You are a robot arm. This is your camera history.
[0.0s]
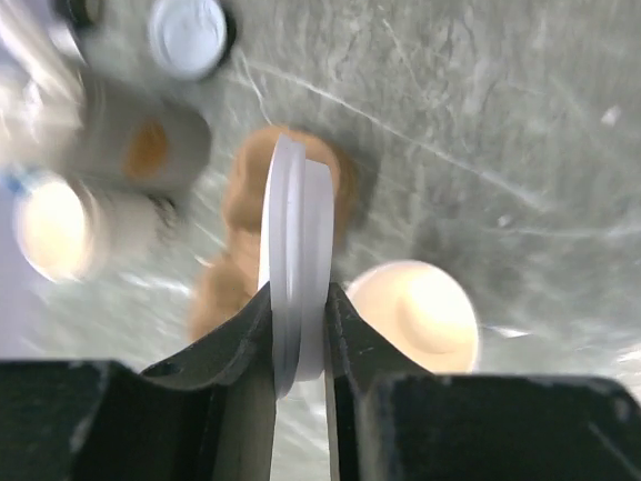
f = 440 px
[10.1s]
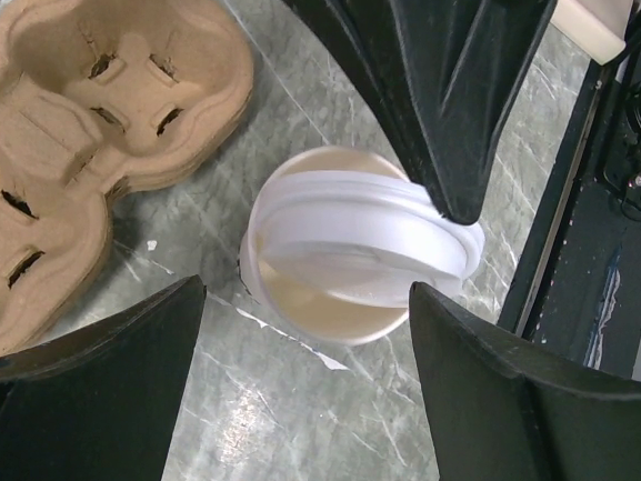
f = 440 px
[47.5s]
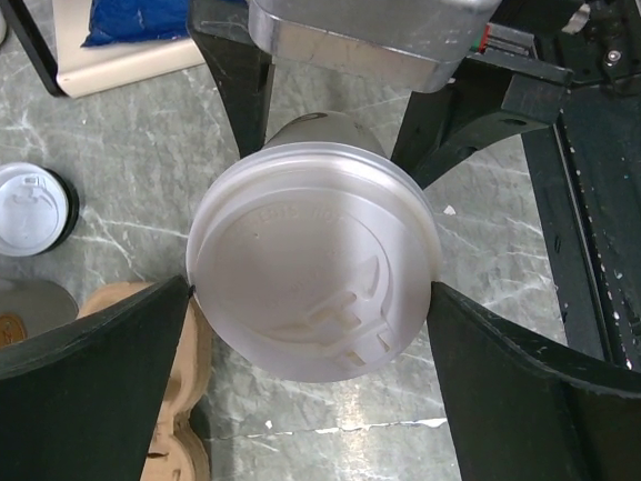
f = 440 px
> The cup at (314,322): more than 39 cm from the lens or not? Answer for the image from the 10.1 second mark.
Nope.
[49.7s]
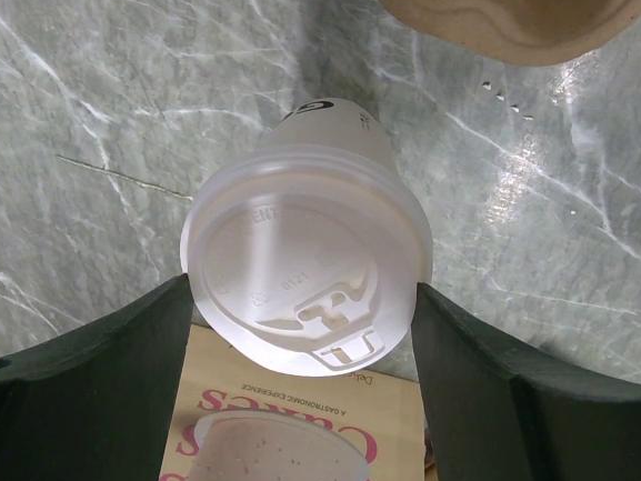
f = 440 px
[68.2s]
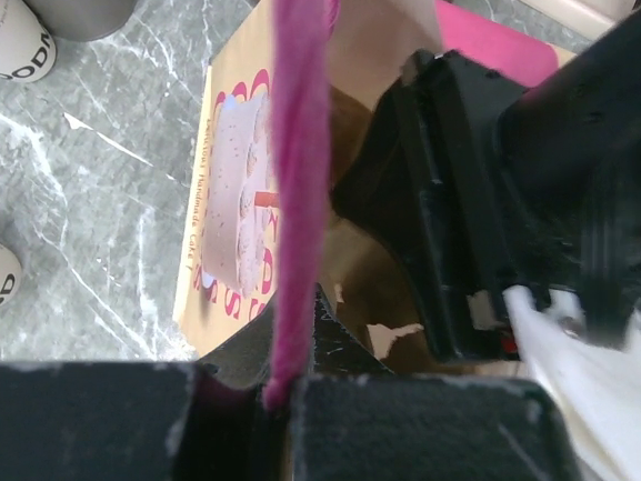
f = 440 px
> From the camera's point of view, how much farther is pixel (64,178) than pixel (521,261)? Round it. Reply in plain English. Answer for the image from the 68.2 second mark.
It's 30 cm deeper.
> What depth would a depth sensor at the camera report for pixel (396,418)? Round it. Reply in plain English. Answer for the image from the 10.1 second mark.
31 cm, roughly.
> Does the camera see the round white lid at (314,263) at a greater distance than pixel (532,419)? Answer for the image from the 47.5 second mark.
Yep.
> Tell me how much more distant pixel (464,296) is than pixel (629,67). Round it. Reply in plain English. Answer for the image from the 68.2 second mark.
Pixel (464,296) sits 3 cm further back.
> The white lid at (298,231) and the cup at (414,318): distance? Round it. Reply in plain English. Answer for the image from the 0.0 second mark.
Estimated: 27 cm.
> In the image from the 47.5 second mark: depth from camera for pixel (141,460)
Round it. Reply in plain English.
The camera is 12 cm from pixel (141,460).
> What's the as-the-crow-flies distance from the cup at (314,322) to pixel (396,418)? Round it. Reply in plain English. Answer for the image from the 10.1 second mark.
About 17 cm, straight-line.
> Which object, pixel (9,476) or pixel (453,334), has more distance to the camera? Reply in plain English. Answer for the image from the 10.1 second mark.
That's pixel (453,334).
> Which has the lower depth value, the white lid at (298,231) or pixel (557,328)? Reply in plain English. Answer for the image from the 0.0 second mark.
Going with the white lid at (298,231).
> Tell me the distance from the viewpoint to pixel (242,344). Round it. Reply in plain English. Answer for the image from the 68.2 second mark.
Close to 9 cm.
